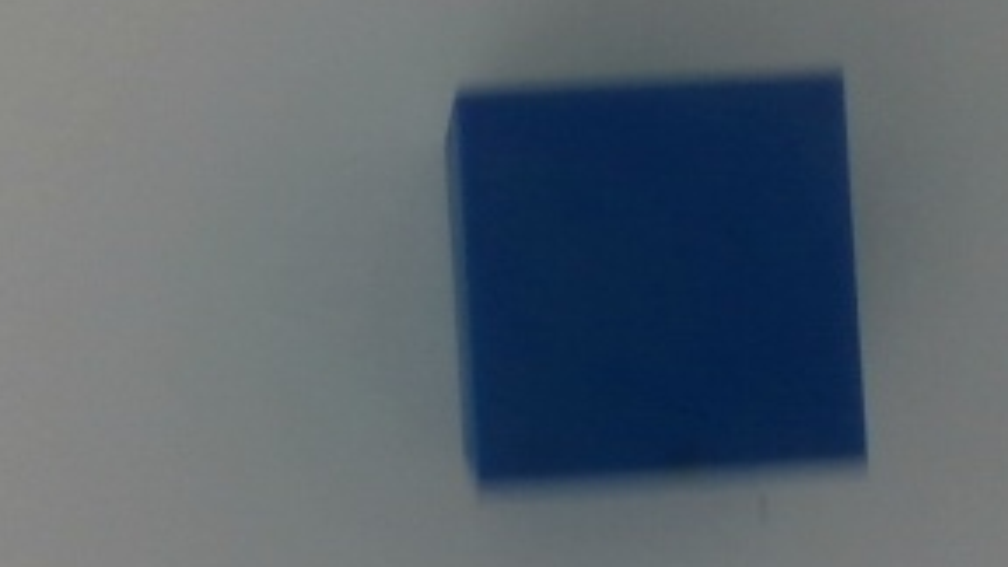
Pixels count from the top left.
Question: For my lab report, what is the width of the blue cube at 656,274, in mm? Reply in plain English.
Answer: Approximately 52 mm.

